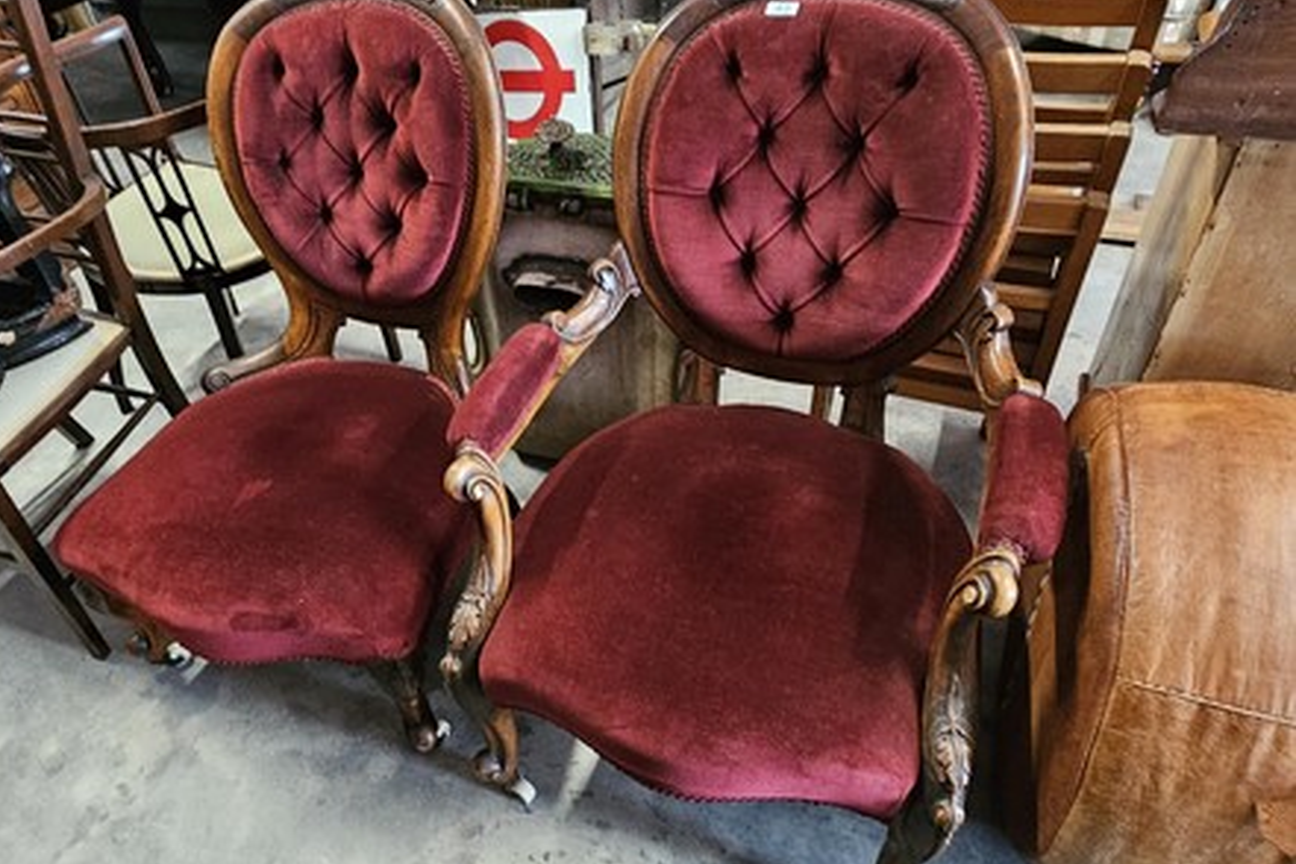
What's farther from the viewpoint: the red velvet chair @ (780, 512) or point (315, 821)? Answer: Point (315, 821), it's more distant.
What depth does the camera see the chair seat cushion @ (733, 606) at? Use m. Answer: 1.09 m from the camera.
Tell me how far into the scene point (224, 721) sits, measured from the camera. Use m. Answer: Its depth is about 1.58 m.
